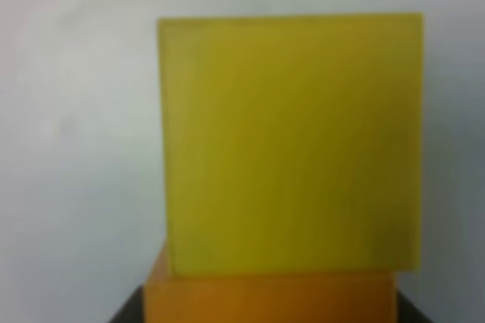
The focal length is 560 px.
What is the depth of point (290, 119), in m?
0.10
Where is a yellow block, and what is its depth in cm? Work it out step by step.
Location: (293, 113)
Edge pixels: (290, 17), (297, 271)
Size in the image = √((297 − 290)² + (271 − 17)²) = 254 px
True size ≈ 4.4 cm
Depth = focal length × true size ÷ size in the image = 560 × 4.4 ÷ 254 = 9.7 cm
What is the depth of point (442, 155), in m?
0.15
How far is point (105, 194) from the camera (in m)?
0.15
